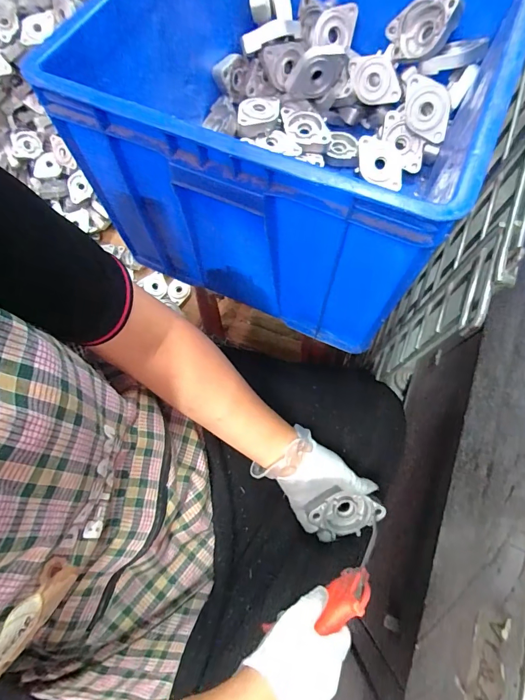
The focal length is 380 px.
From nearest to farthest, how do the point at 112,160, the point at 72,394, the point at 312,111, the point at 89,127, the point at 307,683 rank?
the point at 72,394 → the point at 307,683 → the point at 89,127 → the point at 112,160 → the point at 312,111

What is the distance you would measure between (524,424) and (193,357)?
30.0 centimetres

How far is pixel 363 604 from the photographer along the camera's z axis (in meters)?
0.37

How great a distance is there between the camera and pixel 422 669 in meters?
0.32

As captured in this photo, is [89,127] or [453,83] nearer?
[89,127]

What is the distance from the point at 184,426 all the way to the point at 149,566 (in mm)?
150

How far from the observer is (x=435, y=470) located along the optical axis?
75.4cm

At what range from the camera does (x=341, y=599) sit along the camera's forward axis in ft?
1.23

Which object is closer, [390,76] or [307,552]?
[307,552]

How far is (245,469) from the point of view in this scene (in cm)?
48.3

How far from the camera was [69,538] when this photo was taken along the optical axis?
0.28 m

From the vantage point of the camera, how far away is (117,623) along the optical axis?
1.281 feet

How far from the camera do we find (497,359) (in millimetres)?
386

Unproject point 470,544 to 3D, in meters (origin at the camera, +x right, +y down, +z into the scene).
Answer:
(0.177, 0.165, 0.321)

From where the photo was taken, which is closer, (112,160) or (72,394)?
(72,394)

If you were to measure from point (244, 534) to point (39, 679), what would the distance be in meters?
0.24

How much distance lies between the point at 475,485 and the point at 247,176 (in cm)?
34.4

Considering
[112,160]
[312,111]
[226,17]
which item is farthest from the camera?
[312,111]

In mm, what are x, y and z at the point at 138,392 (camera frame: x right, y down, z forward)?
(-136, 47, 413)

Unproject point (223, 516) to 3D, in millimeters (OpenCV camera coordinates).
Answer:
(-47, 200, 454)

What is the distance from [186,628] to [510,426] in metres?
0.42

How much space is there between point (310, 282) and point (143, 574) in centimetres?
37.9

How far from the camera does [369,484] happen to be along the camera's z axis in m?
0.50
